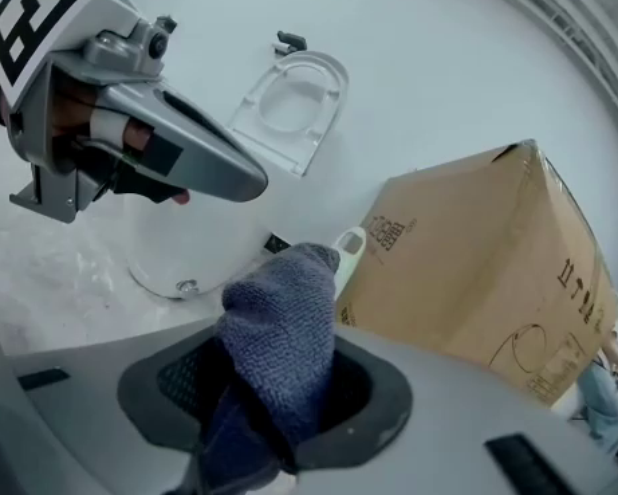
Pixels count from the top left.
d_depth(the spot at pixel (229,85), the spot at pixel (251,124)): 0.203 m
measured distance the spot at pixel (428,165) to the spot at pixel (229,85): 1.142 m
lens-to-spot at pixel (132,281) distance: 0.390 m
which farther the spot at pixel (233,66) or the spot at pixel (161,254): the spot at pixel (233,66)
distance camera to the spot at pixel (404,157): 0.903 m
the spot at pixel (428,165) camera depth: 0.900 m
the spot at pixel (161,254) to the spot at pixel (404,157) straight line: 1.050 m
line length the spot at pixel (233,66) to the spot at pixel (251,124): 0.618 m
